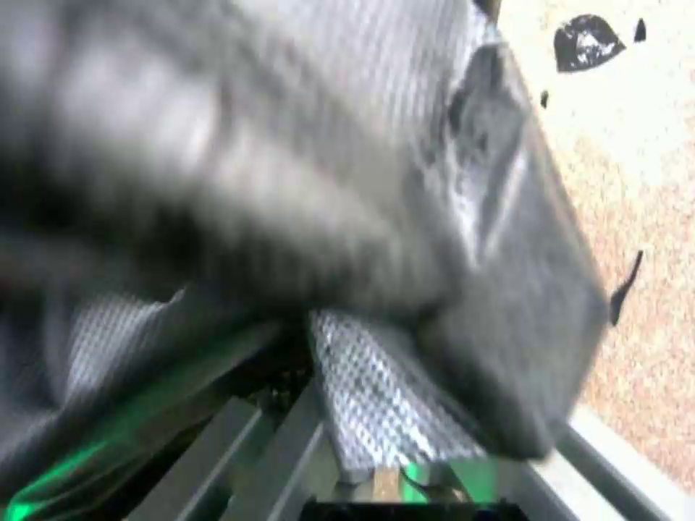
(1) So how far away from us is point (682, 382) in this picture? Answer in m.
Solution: Looks like 0.280 meters.
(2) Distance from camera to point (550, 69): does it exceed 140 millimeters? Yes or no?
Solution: yes
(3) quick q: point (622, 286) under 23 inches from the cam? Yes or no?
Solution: yes
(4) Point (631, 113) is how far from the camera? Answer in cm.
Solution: I'd say 32.5 centimeters.
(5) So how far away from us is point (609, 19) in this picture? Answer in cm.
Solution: Its depth is about 34.4 centimeters.
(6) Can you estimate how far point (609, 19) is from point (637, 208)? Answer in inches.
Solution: Close to 5.9 inches.
